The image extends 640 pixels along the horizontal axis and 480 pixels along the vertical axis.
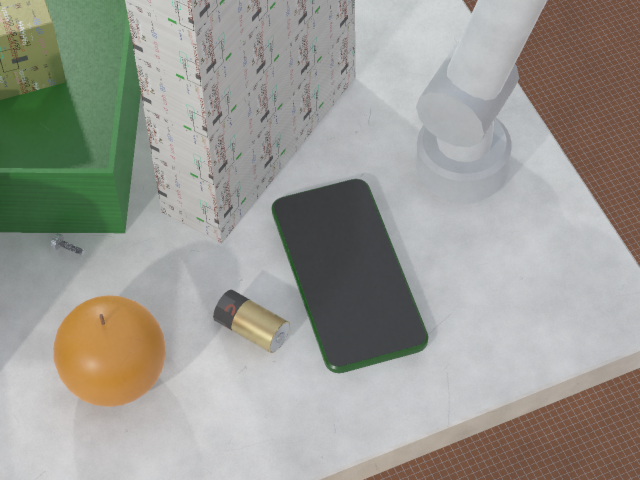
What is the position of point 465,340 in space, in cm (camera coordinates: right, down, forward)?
(10.5, 7.2, 122.8)

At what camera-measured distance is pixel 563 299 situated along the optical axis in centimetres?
124.6

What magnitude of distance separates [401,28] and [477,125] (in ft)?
0.70

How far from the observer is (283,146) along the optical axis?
1303 millimetres

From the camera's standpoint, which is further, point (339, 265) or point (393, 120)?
point (393, 120)

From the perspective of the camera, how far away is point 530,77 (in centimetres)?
236.2

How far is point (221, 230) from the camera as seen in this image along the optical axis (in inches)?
50.00

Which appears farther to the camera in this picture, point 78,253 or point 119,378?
point 78,253

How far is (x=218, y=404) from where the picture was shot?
1202 millimetres

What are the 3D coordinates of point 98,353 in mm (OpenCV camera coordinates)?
(-150, 77, 1151)

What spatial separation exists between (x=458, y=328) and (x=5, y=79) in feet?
1.36

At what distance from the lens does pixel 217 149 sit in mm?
1199

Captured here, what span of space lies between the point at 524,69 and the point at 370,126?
1.07 meters

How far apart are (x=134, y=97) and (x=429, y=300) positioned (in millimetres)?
287

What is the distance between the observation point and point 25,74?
1.35 meters

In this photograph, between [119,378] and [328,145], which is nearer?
[119,378]

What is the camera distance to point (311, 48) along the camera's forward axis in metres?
1.27
